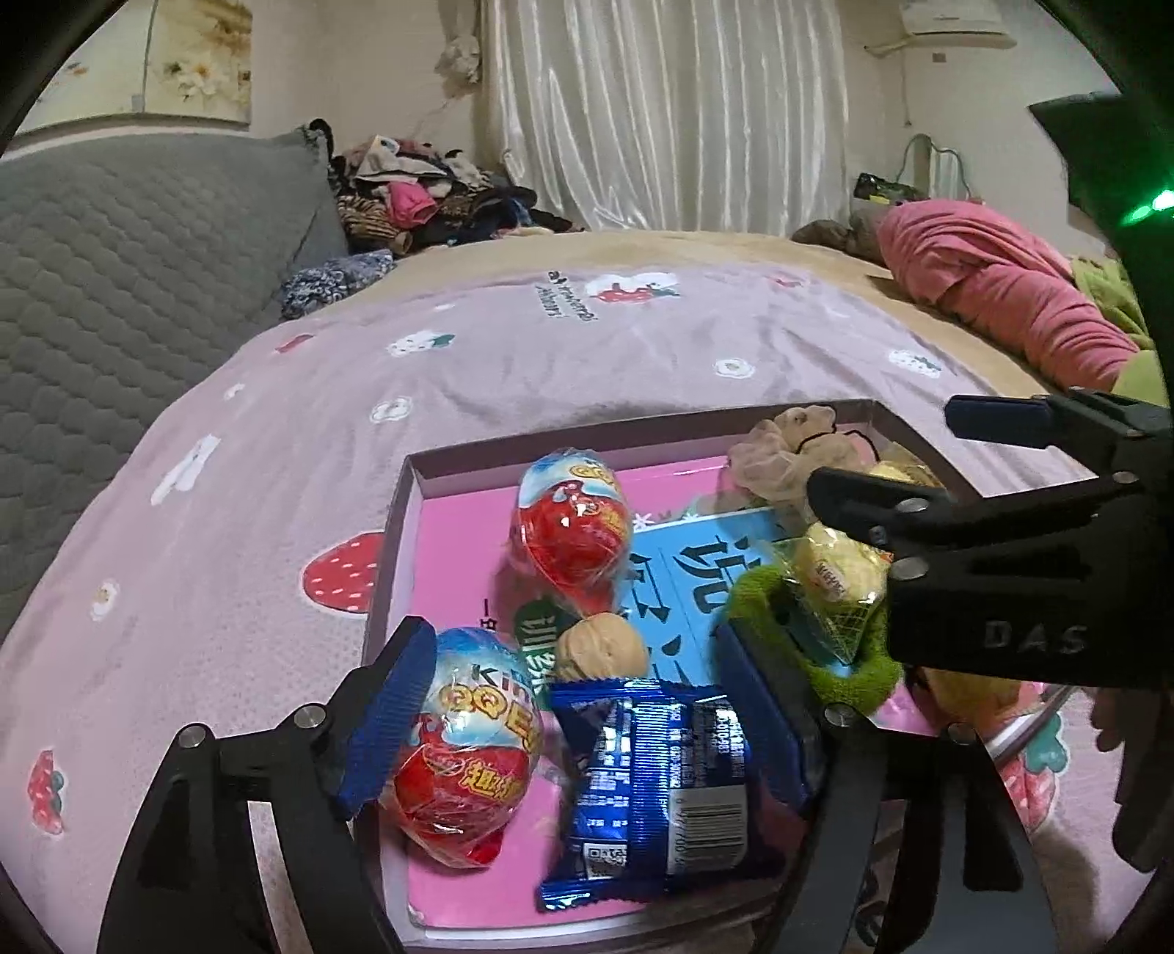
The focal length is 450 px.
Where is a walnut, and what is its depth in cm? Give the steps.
Location: (598, 649)
Opposite edges: (556, 648), (644, 643)
Apparent size = sqrt((644 - 556)**2 + (648 - 643)**2) = 88 px
Actual size ~ 3.0 cm
Depth = focal length * actual size / apparent size = 450 * 3.0 / 88 = 15.3 cm
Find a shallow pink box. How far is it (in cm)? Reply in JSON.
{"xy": [398, 514], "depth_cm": 20.6}
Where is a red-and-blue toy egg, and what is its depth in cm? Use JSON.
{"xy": [468, 748], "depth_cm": 10.0}
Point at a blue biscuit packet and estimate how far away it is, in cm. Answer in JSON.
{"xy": [652, 786], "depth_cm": 10.5}
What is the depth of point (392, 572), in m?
0.183
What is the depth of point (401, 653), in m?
0.094
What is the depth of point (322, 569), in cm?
20.9
